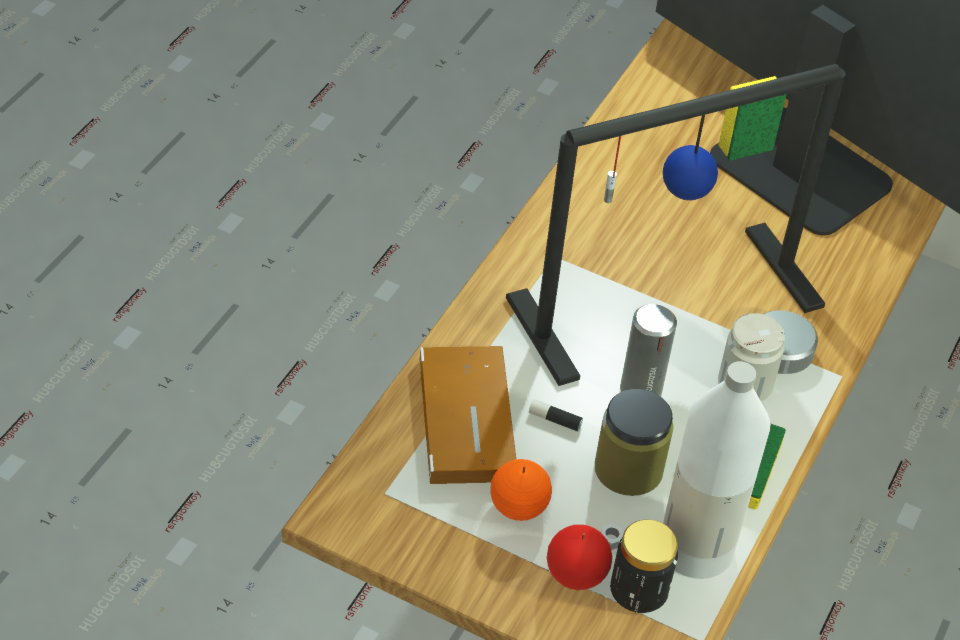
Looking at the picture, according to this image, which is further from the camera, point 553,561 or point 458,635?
point 458,635

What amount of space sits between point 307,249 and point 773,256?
55.13 inches

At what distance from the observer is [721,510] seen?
205.7 centimetres

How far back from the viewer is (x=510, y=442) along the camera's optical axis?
223.7 centimetres

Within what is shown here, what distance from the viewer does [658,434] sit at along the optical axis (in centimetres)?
215.2

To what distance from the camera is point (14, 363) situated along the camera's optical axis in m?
3.44

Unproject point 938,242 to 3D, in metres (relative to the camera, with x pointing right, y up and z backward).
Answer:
(0.919, 0.155, -3.763)

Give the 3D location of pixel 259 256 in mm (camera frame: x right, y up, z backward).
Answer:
(-431, 124, -3672)

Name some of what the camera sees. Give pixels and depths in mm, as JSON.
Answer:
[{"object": "monitor", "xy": [875, 102], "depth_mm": 2459}, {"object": "bottle", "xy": [716, 473], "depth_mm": 2011}]

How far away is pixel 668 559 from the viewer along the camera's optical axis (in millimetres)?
2051

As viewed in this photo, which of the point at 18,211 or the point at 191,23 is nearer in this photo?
the point at 18,211

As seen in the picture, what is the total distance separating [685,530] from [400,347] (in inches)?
58.94

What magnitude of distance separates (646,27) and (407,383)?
2.10 meters

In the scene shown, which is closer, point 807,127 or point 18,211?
point 807,127

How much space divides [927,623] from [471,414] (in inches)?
50.20

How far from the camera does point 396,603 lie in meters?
3.15

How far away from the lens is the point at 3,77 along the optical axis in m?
3.98

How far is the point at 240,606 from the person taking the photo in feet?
10.25
